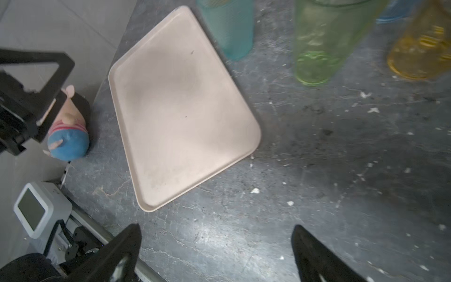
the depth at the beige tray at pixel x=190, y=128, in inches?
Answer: 12.6 in
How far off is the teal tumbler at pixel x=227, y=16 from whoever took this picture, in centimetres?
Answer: 21.2 cm
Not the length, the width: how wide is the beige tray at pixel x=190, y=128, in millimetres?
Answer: 284 mm
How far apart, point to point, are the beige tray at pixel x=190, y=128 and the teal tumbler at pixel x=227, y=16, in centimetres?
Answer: 18.5 cm
